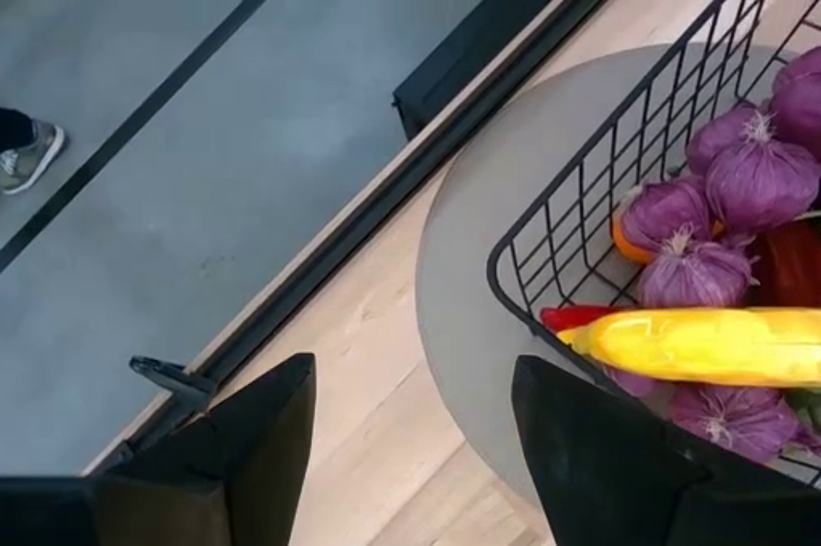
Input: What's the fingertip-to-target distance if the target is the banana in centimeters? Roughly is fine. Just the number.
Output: 19
